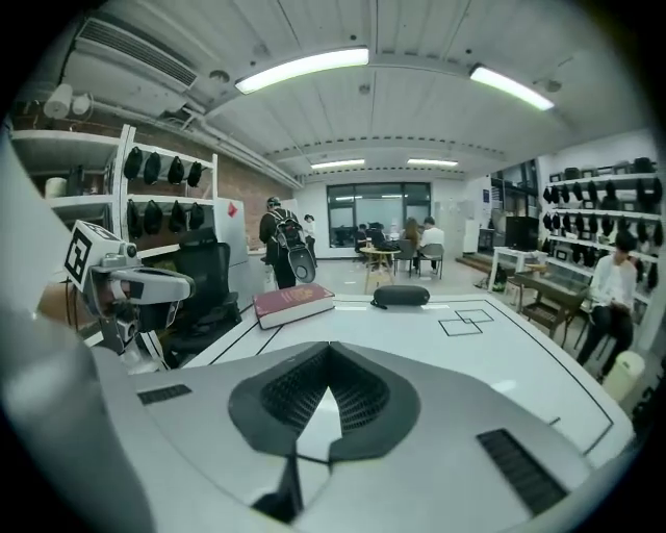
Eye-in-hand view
the case at pixel [401, 296] camera distance: 43cm
measured distance the surface at [262, 184] to the case at pixel [401, 296]: 390cm
the surface at [453, 315] depth (from camera): 36cm
the surface at [269, 146] distance from lens: 267cm
depth of the surface at [405, 303]: 44cm
deeper object, the surface at [465, 272] vs the surface at [452, 201]: the surface at [452, 201]
sensor-to-surface at [262, 184] distance: 327cm
the surface at [453, 315] ↔ the surface at [465, 272] distance: 391cm
